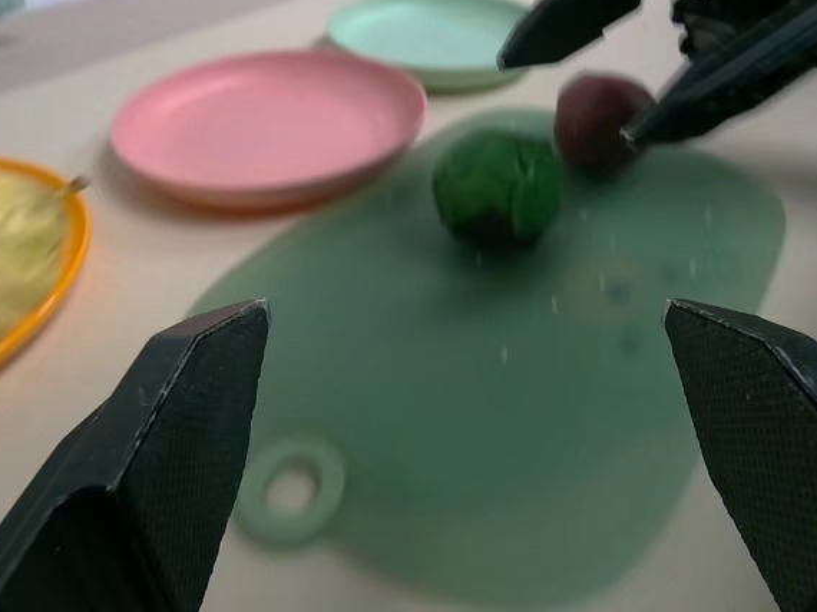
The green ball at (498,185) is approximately 58 mm in width.
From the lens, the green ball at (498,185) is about 245 mm away.
